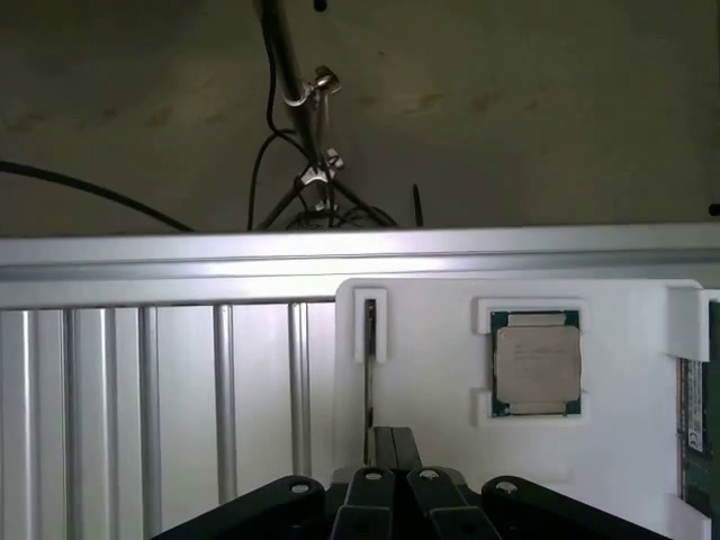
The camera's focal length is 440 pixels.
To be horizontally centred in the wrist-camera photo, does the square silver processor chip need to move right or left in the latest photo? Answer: Left
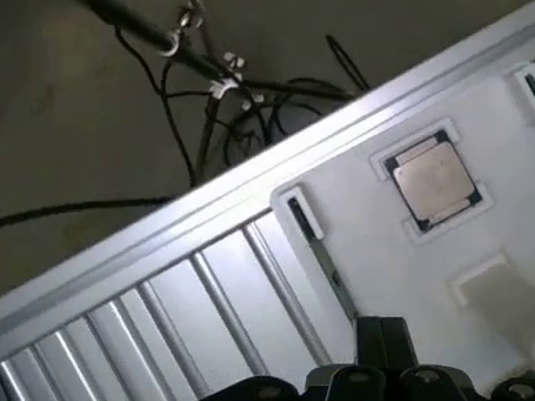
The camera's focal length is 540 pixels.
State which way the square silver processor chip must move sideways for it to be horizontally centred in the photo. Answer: Left
